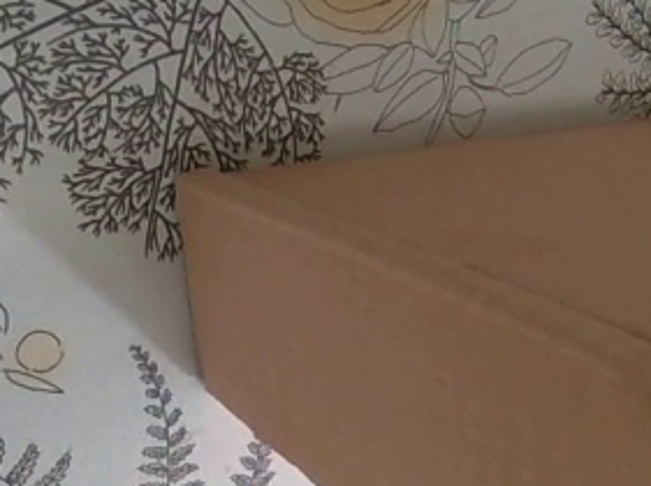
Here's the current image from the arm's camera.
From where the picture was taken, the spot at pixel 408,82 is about 6.8 in away.
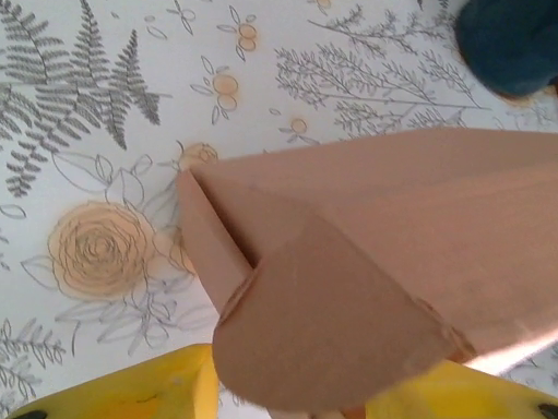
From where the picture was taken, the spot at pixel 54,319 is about 6.3 in away.
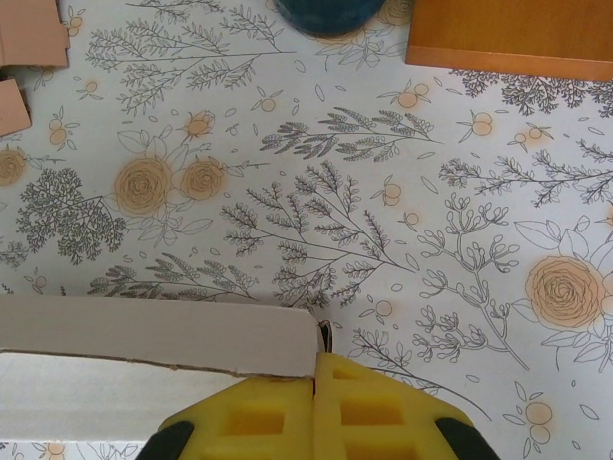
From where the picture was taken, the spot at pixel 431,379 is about 8.3 in away.
